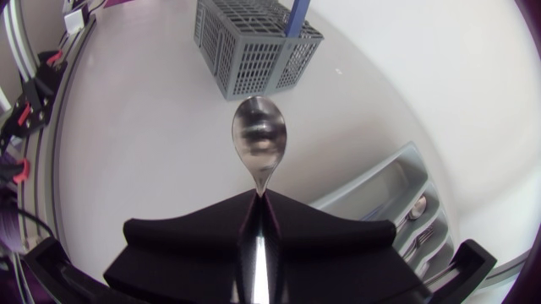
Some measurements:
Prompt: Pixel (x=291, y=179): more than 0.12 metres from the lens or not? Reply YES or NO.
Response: YES

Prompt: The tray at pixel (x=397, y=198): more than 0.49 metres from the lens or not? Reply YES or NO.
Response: NO

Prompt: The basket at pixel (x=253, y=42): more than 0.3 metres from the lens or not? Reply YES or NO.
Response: NO

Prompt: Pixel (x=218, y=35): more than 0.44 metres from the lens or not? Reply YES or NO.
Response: NO

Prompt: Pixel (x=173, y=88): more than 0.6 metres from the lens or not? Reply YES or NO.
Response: NO

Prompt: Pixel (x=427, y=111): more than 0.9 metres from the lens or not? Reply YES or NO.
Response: NO

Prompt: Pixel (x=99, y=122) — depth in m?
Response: 0.211

